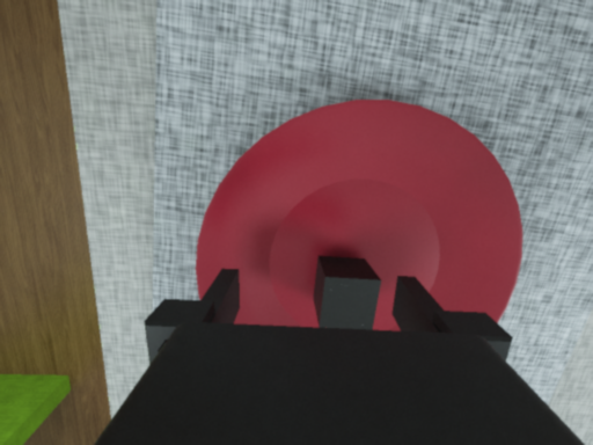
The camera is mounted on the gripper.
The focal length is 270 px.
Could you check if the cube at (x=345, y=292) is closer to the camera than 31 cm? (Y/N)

Y.

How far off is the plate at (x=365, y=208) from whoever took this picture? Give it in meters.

0.21 m.

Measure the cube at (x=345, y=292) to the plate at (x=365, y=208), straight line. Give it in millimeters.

67 mm.

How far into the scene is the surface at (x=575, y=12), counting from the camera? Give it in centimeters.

19 cm.

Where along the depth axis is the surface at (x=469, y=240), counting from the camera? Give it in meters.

0.21 m.

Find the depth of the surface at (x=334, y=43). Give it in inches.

7 in.

